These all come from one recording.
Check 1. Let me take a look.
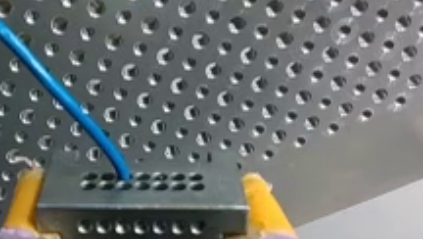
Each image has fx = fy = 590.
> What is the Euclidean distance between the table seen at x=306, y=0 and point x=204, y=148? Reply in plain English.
The distance is about 10.0 cm.
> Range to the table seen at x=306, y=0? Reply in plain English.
Maybe 30.5 cm.
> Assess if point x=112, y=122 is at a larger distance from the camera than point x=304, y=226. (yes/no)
no
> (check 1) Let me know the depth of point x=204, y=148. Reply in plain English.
That's 34.5 cm.
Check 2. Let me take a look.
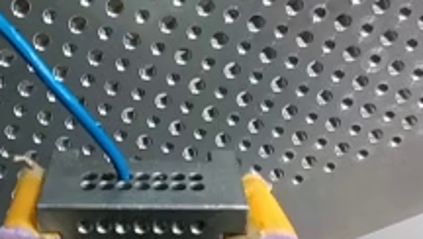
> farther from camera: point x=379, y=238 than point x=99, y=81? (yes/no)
yes
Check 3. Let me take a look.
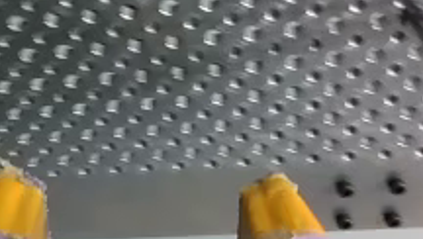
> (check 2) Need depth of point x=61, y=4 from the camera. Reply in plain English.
Somewhere near 27.4 cm.
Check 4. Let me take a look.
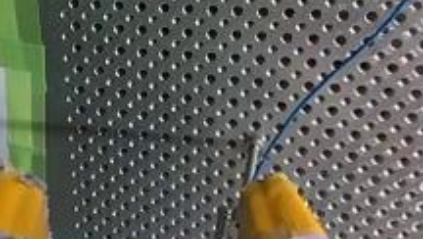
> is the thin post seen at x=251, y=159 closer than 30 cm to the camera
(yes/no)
no
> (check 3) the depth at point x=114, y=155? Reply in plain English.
35.8 cm.
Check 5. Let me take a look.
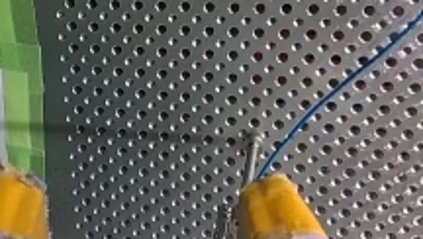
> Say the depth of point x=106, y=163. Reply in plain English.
Depth: 55.5 cm.
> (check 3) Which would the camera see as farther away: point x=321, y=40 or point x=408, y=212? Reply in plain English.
Point x=408, y=212 is the farther one.
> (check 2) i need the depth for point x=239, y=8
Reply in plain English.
It's roughly 29.5 cm from the lens.
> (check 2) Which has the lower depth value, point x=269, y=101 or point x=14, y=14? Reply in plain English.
Point x=14, y=14 is nearer the lens.
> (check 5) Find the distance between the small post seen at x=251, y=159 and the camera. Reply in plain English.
I'd estimate 49.8 cm.
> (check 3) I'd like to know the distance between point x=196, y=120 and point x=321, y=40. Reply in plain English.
About 8.2 cm.
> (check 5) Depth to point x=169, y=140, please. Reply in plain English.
I'd estimate 53.4 cm.
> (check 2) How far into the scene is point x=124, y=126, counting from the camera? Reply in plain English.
Close to 31.9 cm.
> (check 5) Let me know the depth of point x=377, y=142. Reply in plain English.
It's about 50.8 cm away.
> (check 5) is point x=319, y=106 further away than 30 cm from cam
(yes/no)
yes
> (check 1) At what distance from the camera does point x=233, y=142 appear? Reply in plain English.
Point x=233, y=142 sits about 34.7 cm away.
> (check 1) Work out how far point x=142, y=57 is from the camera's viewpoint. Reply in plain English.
About 30.2 cm.
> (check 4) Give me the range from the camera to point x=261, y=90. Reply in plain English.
Point x=261, y=90 sits about 50.5 cm away.
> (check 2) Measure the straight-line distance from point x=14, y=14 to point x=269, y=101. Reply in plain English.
Roughly 14.5 cm in a straight line.
